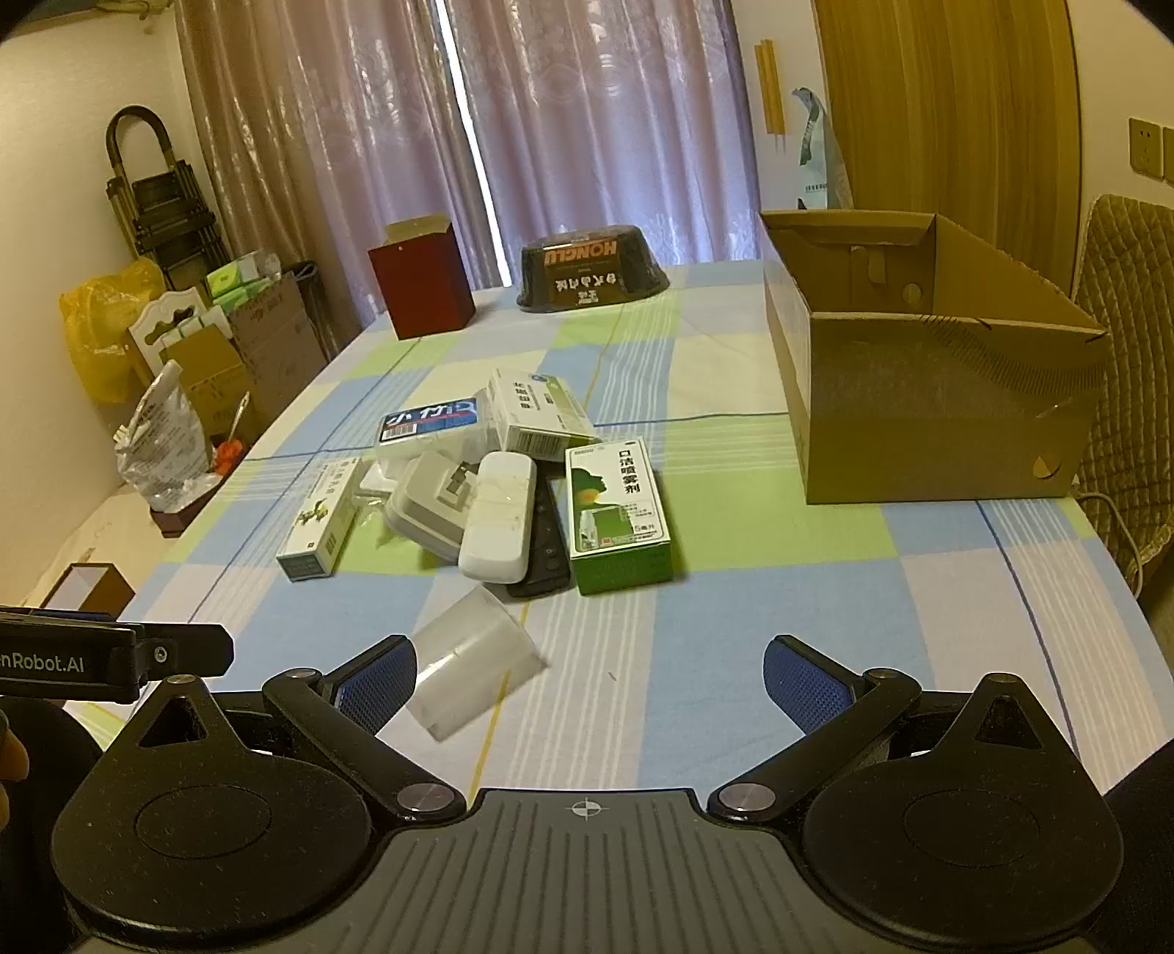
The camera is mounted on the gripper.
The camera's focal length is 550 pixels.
Input: Which vertical rule-of-thirds line is the cardboard box at column 939, row 372 nearer to: right or left? Format: JSON
Output: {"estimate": "right"}
Input: If this image were displayed normally, would the part of the cardboard box at column 939, row 372 show up on the right or left half? Format: JSON
Output: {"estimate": "right"}
